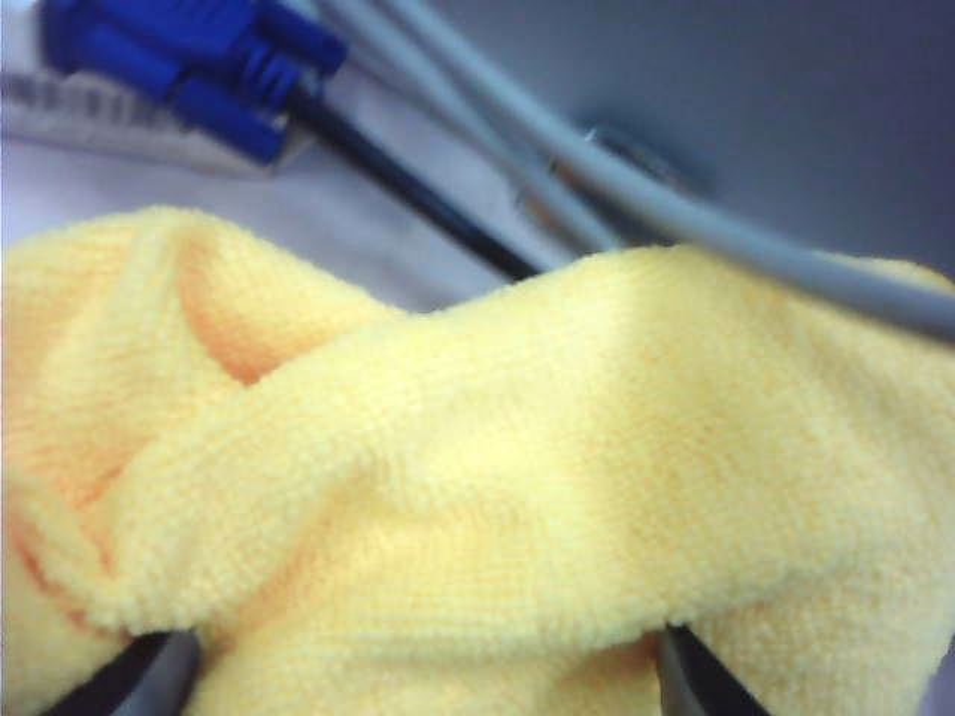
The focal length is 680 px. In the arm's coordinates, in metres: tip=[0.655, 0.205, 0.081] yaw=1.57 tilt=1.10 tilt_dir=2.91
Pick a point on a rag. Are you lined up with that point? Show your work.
Rag: pixel (479, 446)
Where the gripper would land if lowered vertically: (422, 619)
Error right in the image ≈ 0.003 m
Error up in the image ≈ 0.022 m
Image right, in the arm's axes = (cos(yaw), sin(yaw)) = (cos(1.57), sin(1.57)) = (0.001, 1.000)
Image up, in the arm's axes = (-sin(yaw), cos(yaw)) = (-1.000, 0.001)
Move = error right * image right + error up * image up = 0.003 * (0.001, 1.000) + 0.022 * (-1.000, 0.001) = (-0.022, 0.003) m
New position = tip + move = (0.655, 0.205) + (-0.022, 0.003) = (0.633, 0.208) m
Distance to move = sqrt((-0.022)^2 + 0.003^2) = 0.022 m
Lined up (within 0.02 m)? 0.022 >= 0.02, so no
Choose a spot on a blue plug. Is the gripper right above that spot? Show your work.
Blue plug: pixel (196, 67)
Where the gripper would land if lowered vertically: (422, 619)
Error right in the image ≈ -0.048 m
Error up in the image ≈ 0.081 m
Image right, in the arm's axes = (cos(yaw), sin(yaw)) = (cos(1.57), sin(1.57)) = (0.001, 1.000)
Image up, in the arm's axes = (-sin(yaw), cos(yaw)) = (-1.000, 0.001)
Move = error right * image right + error up * image up = -0.048 * (0.001, 1.000) + 0.081 * (-1.000, 0.001) = (-0.081, -0.048) m
New position = tip + move = (0.655, 0.205) + (-0.081, -0.048) = (0.574, 0.157) m
Distance to move = sqrt((-0.081)^2 + (-0.048)^2) = 0.094 m
Lined up (within 0.02 m)? 0.094 >= 0.02, so no
